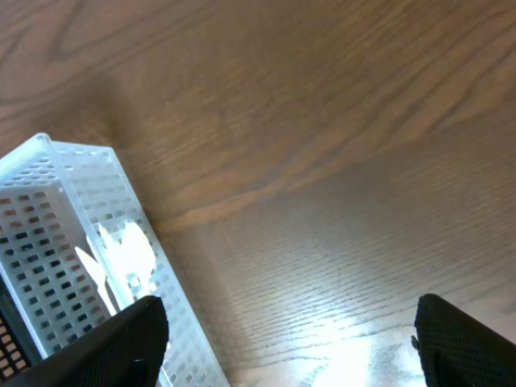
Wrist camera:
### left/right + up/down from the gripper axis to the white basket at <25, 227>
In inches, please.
left by 11.0 inches and down by 4.6 inches

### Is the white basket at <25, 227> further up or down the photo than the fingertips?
up

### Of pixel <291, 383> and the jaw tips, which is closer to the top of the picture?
the jaw tips

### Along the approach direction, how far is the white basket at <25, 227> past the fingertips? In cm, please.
25.2 centimetres

